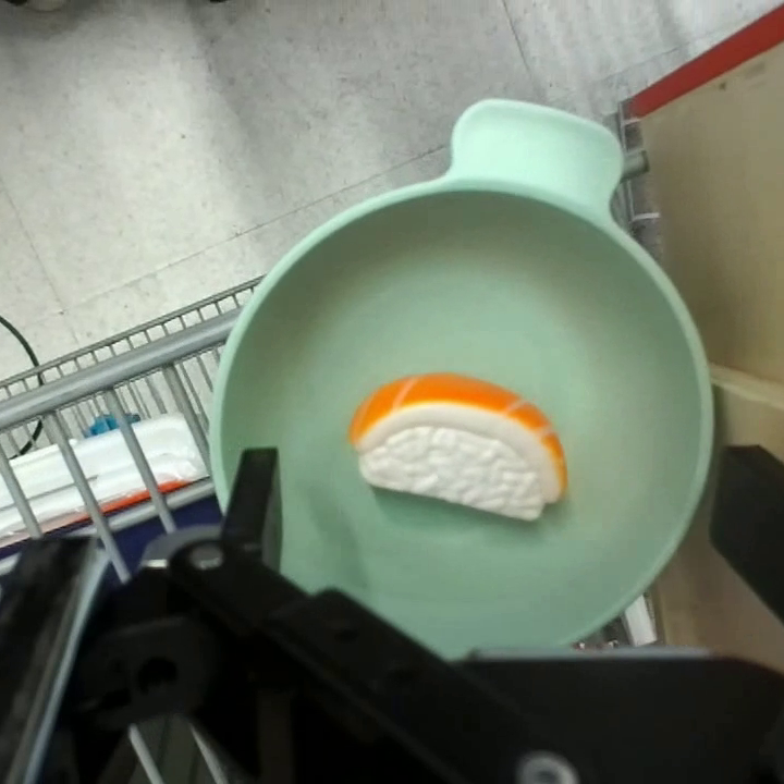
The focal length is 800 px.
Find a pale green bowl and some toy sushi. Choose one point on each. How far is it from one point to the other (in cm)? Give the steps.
Pale green bowl: pixel (468, 271), depth ≈ 19.9 cm
Toy sushi: pixel (462, 477), depth ≈ 21.2 cm
Gap across the image ≈ 5.3 cm
Depth gap = 21.2 − 19.9 = 1.3 cm
Distance = √(gap across the image² + depth gap²) = √(5.3² + 1.3²) = 5.5 cm
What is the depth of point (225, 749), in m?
0.111
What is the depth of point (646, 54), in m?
0.897
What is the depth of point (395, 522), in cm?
22.4
